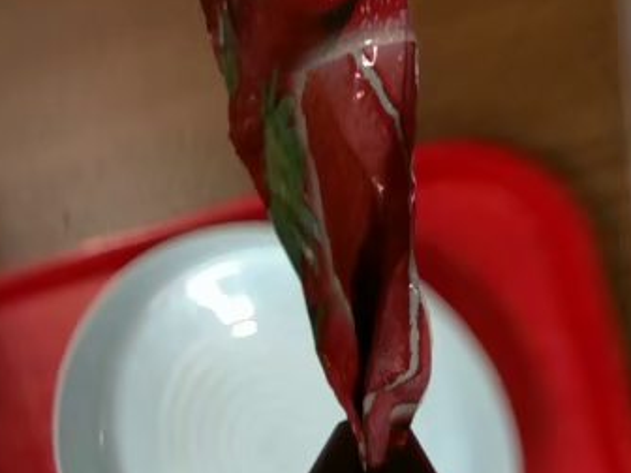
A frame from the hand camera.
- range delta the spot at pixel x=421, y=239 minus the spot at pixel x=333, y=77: 0.142 m
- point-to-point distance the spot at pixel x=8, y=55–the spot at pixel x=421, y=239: 0.188 m
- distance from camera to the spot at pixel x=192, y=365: 0.252 m
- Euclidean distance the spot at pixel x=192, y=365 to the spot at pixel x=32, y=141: 0.116 m
